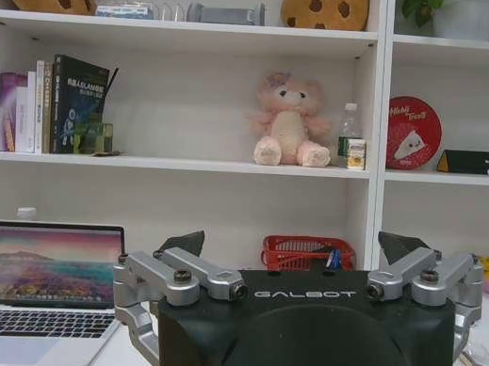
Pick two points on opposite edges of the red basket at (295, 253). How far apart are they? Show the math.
True size ≈ 25.1 cm
Edges: (262, 253), (354, 253)
Size in pixels = 354 − 262 = 92 px
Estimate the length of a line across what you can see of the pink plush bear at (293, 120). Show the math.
True size ≈ 20.9 cm
Edges: (252, 120), (325, 120)
Size in pixels = 325 − 252 = 73 px
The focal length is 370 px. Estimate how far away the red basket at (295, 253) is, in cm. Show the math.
Distance from the camera = focal length × true size / size in pixels = 370 × 25.1 / 92 = 100.9 cm
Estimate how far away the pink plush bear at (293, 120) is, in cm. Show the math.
Distance from the camera = focal length × true size / size in pixels = 370 × 20.9 / 73 = 105.9 cm
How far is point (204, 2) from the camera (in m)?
1.13
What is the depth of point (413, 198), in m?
1.18
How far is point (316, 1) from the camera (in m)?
1.03
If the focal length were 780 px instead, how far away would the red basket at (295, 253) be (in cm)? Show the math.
Distance from the camera = focal length × true size / size in pixels = 780 × 25.1 / 92 = 212.8 cm
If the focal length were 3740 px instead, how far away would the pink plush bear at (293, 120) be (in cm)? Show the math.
Distance from the camera = focal length × true size / size in pixels = 3740 × 20.9 / 73 = 1070.8 cm
